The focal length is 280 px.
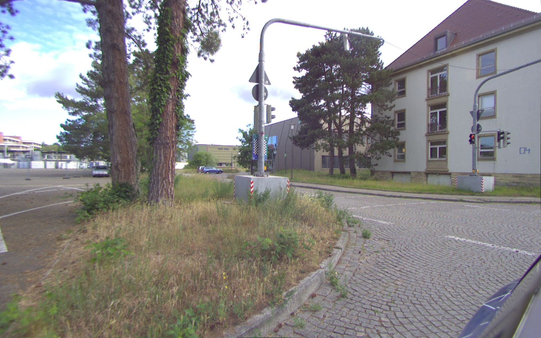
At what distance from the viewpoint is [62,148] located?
36.2 m

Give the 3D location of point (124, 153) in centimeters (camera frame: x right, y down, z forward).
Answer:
(-399, -34, 781)

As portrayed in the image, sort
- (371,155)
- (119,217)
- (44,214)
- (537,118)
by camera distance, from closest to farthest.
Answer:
(119,217)
(44,214)
(537,118)
(371,155)

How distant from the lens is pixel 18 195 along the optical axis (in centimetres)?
1092

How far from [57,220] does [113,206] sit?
4.46ft

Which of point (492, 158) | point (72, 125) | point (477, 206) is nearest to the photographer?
point (477, 206)

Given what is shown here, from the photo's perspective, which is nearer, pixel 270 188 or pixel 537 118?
pixel 270 188

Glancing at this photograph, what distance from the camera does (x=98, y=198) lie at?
22.0ft

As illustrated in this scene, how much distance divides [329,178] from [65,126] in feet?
109

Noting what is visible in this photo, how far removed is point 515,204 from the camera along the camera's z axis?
11.4m

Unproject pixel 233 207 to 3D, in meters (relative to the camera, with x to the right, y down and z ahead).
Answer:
(-0.87, 1.03, 7.19)

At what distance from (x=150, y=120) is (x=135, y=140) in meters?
1.18

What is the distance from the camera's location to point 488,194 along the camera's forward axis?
591 inches

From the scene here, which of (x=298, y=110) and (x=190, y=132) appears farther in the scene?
(x=190, y=132)

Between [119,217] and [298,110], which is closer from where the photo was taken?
[119,217]

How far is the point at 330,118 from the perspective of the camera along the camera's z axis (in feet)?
92.6

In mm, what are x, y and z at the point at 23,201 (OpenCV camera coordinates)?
(-8251, 1156, 9469)

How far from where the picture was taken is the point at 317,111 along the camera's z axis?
2856 centimetres

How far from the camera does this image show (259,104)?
9.48m

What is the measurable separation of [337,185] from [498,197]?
936 cm

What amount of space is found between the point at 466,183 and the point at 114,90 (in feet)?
59.4

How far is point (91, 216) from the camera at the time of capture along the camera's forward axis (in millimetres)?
6664

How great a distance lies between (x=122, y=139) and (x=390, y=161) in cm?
3083
